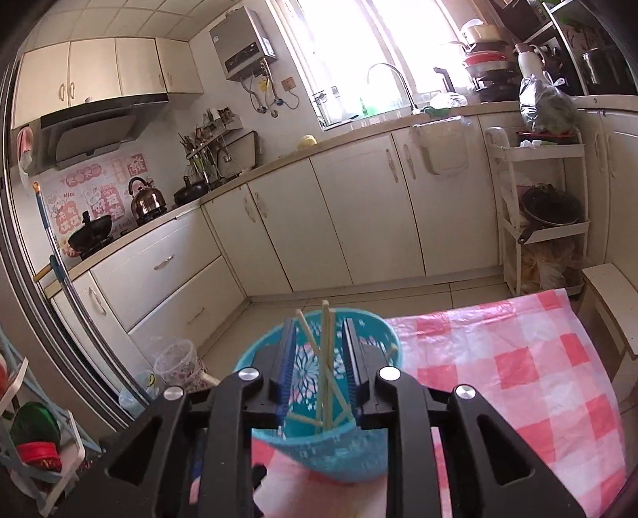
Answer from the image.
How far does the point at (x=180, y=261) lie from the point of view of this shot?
119.7 cm.
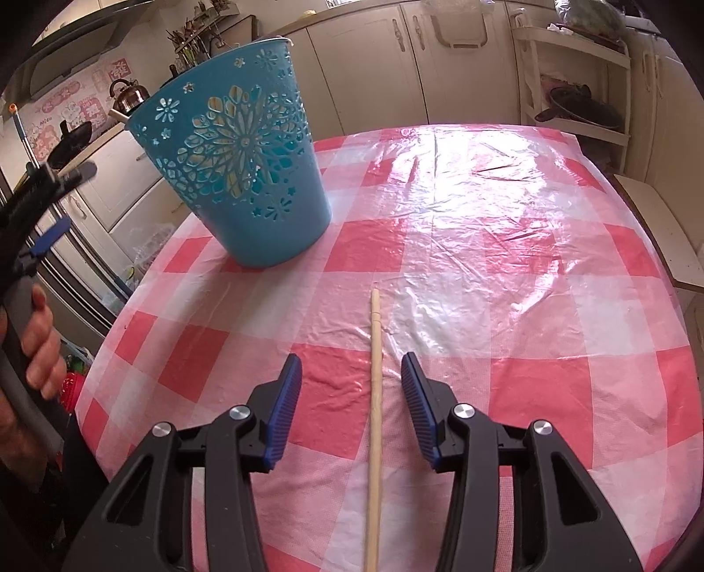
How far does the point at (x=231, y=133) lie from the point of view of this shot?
12.6 cm.
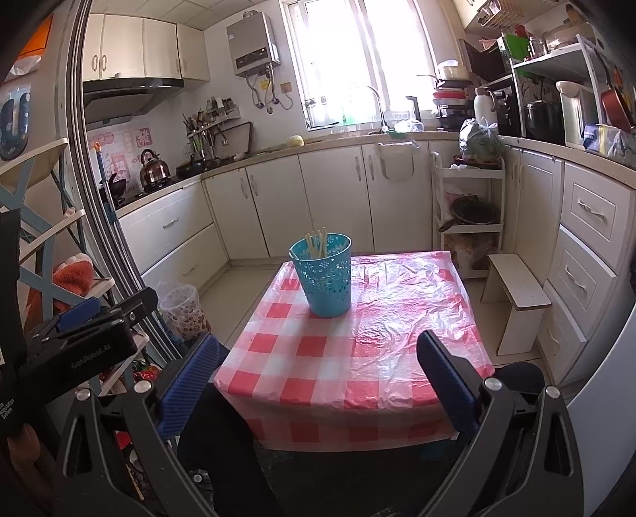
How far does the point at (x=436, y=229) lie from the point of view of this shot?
130.6 cm.
